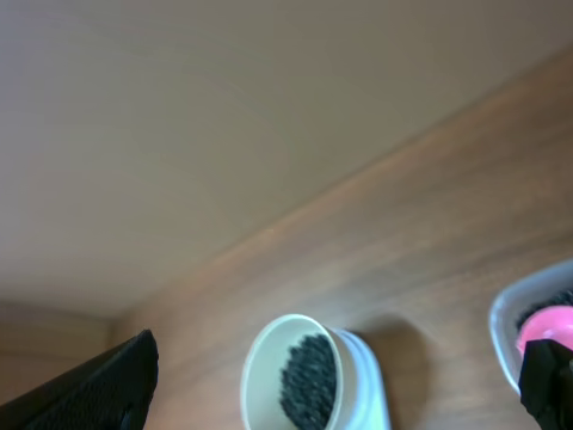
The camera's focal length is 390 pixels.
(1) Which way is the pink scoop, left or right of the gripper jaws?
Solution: Right.
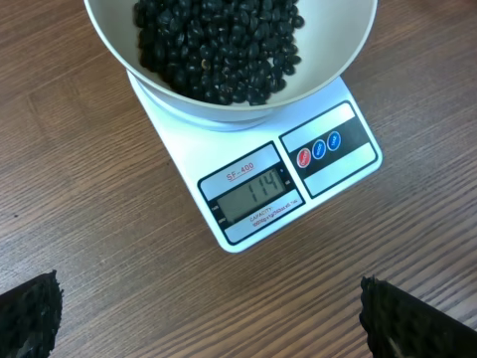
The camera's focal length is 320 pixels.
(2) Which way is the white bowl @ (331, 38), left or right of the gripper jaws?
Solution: Right.
